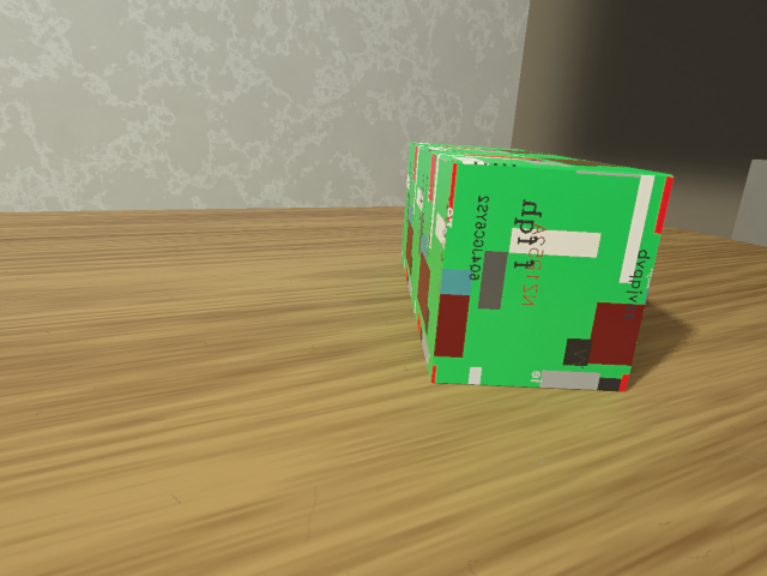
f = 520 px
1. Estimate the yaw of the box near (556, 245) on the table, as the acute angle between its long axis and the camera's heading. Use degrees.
roughly 3 degrees
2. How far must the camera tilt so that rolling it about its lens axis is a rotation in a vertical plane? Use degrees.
roughly 17 degrees
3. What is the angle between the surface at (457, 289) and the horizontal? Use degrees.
roughly 90 degrees
